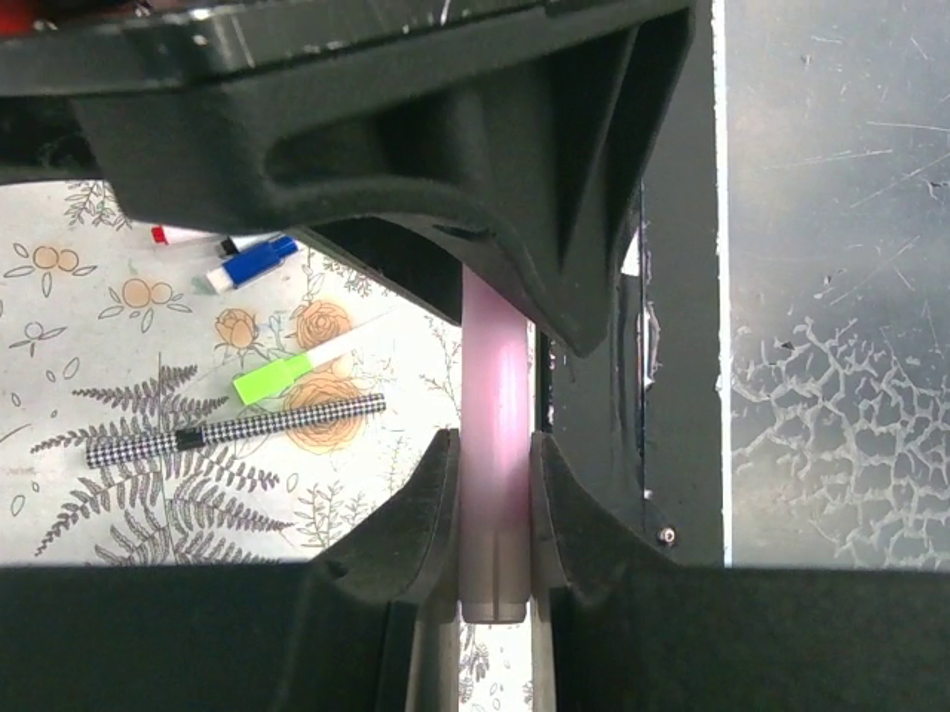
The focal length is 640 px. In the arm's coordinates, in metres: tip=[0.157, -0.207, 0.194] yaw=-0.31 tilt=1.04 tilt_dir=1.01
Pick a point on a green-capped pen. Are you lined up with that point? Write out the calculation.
Green-capped pen: pixel (259, 384)
Where the gripper would land, going straight down: (363, 438)
Error right in the image ≈ -0.050 m
Error up in the image ≈ 0.025 m
Image right, in the arm's axes = (cos(yaw), sin(yaw)) = (cos(-0.31), sin(-0.31)) = (0.952, -0.305)
Image up, in the arm's axes = (-sin(yaw), cos(yaw)) = (0.305, 0.952)
Move = error right · image right + error up · image up = -0.050 · (0.952, -0.305) + 0.025 · (0.305, 0.952) = (-0.040, 0.039) m
New position = tip + move = (0.157, -0.207) + (-0.040, 0.039) = (0.117, -0.168) m
Length of the move = √((-0.040)² + 0.039²) = 0.056 m
Lined up (within 0.02 m)? 0.056 ≥ 0.02, so no
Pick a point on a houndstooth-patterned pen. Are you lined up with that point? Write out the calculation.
Houndstooth-patterned pen: pixel (150, 445)
Where the gripper would land, going straight down: (363, 438)
Error right in the image ≈ -0.094 m
Error up in the image ≈ -0.003 m
Image right, in the arm's axes = (cos(yaw), sin(yaw)) = (cos(-0.31), sin(-0.31)) = (0.952, -0.305)
Image up, in the arm's axes = (-sin(yaw), cos(yaw)) = (0.305, 0.952)
Move = error right · image right + error up · image up = -0.094 · (0.952, -0.305) + (-0.003) · (0.305, 0.952) = (-0.090, 0.026) m
New position = tip + move = (0.157, -0.207) + (-0.090, 0.026) = (0.067, -0.181) m
Length of the move = √((-0.090)² + 0.026²) = 0.094 m
Lined up (within 0.02 m)? 0.094 ≥ 0.02, so no
